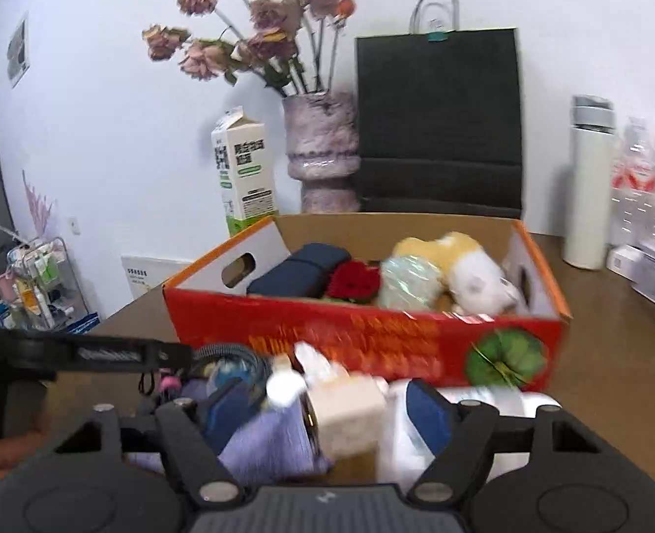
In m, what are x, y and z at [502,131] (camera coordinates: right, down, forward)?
(0.235, -0.187, 0.431)

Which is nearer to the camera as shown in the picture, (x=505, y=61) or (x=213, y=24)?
(x=505, y=61)

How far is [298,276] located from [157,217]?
80.5 centimetres

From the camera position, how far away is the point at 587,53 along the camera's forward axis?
0.396 meters

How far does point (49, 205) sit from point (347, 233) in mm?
1635

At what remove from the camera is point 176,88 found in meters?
0.794

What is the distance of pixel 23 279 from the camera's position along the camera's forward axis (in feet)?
4.240

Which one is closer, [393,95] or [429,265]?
[429,265]

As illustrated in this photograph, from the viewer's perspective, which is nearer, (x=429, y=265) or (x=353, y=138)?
(x=429, y=265)

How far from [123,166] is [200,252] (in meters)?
0.407

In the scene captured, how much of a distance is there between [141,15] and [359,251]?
3.033 ft

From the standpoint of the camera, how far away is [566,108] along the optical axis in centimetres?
45.5

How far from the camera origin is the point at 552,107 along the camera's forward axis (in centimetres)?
46.7

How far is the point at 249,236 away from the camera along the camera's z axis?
1.442ft

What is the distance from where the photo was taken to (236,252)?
0.411m

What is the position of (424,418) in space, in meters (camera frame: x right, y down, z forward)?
(0.031, 0.048, 0.107)

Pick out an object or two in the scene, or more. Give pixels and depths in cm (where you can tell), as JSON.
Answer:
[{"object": "lilac knitted pouch", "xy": [268, 441]}, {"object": "clear plastic container", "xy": [499, 401]}, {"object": "black paper bag", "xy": [440, 116], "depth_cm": 47.1}, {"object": "small beige box", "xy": [349, 411], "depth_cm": 19.3}]

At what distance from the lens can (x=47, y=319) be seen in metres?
1.332
